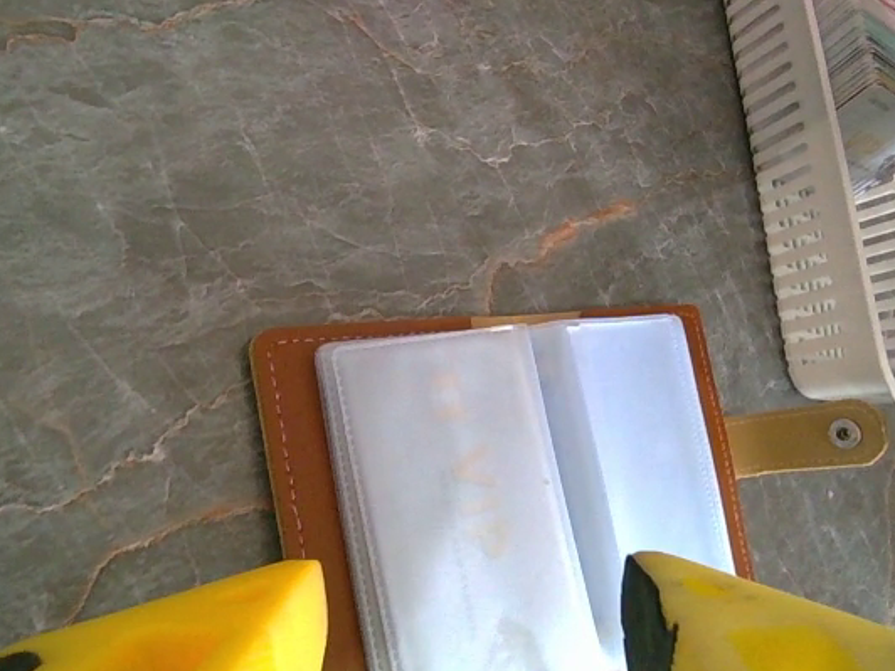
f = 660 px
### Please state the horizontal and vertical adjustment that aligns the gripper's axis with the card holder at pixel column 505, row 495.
right: 0.8 cm / down: 3.0 cm

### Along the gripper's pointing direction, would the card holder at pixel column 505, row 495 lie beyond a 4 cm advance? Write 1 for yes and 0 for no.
1

